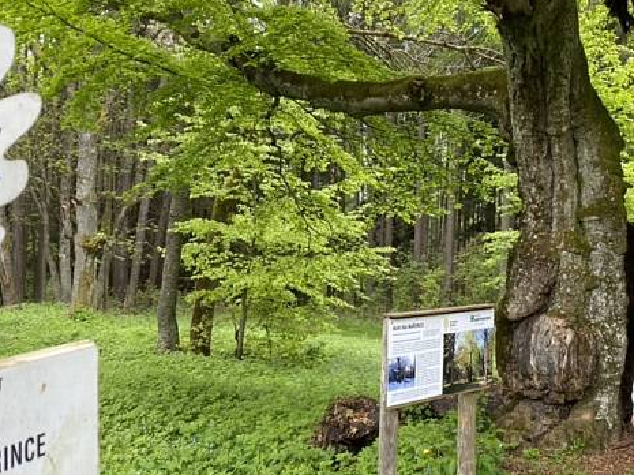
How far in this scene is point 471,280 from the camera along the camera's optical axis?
22.5 metres

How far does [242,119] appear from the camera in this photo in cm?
839

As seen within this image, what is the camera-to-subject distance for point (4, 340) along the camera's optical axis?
44.0 ft

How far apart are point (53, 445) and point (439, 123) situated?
7261mm

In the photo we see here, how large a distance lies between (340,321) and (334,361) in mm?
10066

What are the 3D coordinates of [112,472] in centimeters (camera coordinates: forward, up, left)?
(632, -216, 188)

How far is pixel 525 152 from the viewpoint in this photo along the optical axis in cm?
637

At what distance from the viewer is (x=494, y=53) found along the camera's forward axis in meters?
9.63

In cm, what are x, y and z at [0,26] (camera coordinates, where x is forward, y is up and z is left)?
(153, 48, 71)

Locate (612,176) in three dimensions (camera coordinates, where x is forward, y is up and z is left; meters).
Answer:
(6.29, 0.56, -2.74)

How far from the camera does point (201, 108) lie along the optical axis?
8.25 m

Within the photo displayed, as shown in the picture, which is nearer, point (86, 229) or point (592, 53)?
point (592, 53)

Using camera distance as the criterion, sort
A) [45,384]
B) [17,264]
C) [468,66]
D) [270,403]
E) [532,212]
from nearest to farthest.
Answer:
[45,384]
[532,212]
[270,403]
[468,66]
[17,264]

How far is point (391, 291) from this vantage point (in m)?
26.0

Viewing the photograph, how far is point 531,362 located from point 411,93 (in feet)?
9.63

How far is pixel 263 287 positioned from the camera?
11400 millimetres

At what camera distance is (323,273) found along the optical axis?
11169 mm

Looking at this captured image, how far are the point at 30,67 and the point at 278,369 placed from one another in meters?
6.64

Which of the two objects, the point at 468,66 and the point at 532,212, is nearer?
the point at 532,212

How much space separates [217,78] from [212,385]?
4.23m

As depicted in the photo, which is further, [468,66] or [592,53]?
[468,66]

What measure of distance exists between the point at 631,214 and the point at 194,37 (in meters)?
8.34

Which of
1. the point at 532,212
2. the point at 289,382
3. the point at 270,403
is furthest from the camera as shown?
the point at 289,382
